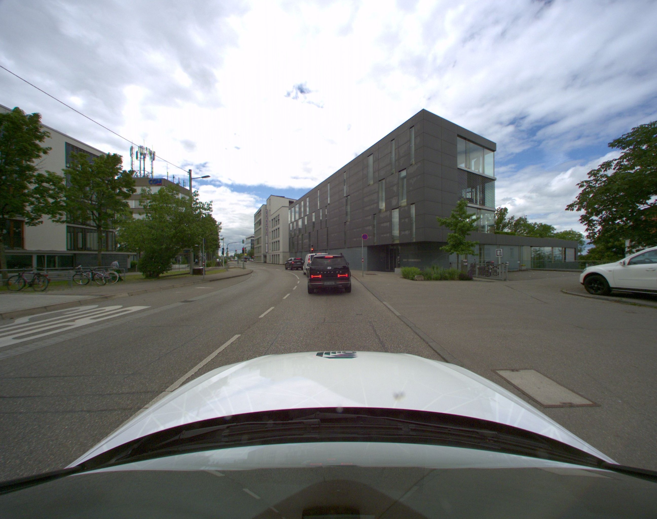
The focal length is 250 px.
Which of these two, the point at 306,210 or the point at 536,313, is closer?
the point at 536,313

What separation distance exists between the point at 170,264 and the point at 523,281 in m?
24.0

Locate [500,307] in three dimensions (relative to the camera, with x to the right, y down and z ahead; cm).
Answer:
(476, 140, 700)

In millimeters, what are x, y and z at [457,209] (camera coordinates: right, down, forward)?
(8477, -3233, 16713)

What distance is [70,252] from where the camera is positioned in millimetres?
23006

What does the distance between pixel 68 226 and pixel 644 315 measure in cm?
3859

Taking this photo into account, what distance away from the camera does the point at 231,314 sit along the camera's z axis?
7.00 meters

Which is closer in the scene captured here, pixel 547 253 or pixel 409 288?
pixel 409 288

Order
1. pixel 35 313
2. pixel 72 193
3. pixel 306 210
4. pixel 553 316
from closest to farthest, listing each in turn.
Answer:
pixel 553 316
pixel 35 313
pixel 72 193
pixel 306 210

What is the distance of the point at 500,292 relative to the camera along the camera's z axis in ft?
32.9

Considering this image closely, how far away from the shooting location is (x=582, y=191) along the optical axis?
11.1 metres

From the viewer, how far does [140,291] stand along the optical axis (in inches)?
445

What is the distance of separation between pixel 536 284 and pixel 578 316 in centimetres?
880

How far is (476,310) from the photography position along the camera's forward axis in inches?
261

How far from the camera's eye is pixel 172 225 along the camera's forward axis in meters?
16.2

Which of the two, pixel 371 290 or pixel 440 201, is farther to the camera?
pixel 440 201

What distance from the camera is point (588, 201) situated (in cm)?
1219

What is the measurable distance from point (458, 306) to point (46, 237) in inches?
1313

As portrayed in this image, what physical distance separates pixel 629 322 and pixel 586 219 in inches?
372

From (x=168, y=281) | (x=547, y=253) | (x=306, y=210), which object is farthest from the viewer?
(x=306, y=210)

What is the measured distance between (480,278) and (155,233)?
2148cm

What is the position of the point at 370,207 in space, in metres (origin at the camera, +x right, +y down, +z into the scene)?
(3.97, -5.30, 26.22)

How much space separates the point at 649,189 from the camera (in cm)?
917
